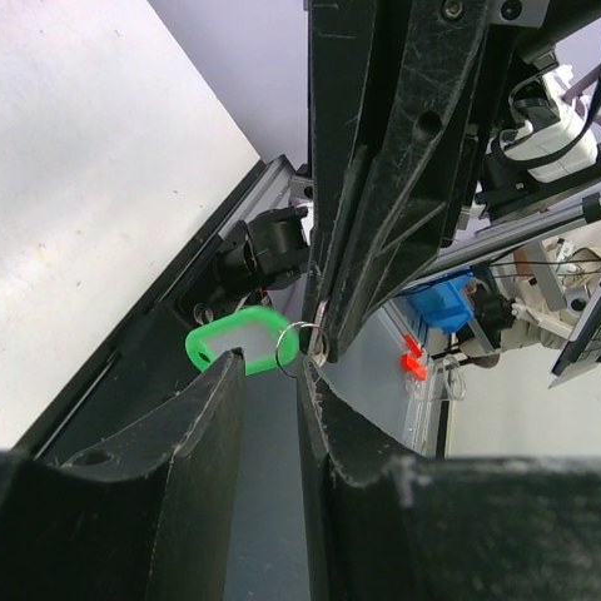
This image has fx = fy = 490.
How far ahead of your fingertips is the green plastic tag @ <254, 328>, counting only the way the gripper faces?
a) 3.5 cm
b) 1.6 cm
b
